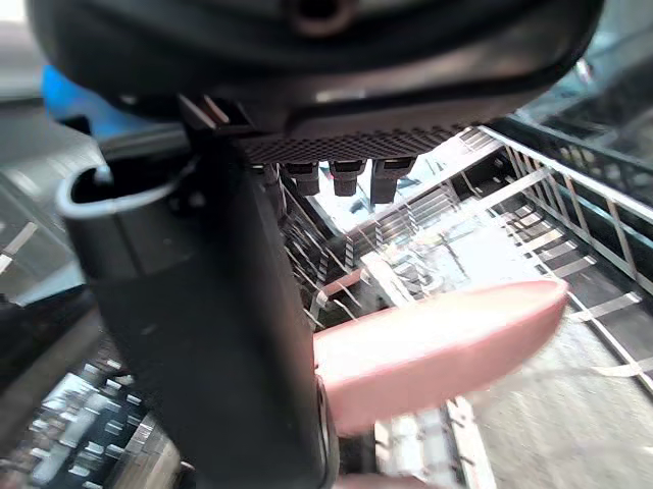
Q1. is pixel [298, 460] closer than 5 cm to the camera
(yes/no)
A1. No

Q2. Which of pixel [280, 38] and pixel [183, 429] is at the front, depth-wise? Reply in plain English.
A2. Measured from the camera, the closer of pixel [280, 38] and pixel [183, 429] is pixel [280, 38].

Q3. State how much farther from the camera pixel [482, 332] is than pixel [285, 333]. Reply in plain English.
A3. Taking pixel [285, 333] as the reference, pixel [482, 332] is farther away by 7.8 cm.

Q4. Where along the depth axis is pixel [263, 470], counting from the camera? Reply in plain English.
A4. The camera's distance to pixel [263, 470] comes out to 6.9 cm.

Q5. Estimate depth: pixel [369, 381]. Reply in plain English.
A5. Relative to the camera, pixel [369, 381] sits at a depth of 13.3 cm.

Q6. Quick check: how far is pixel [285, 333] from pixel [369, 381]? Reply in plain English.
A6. From pixel [285, 333] to pixel [369, 381] it is 8.4 cm.

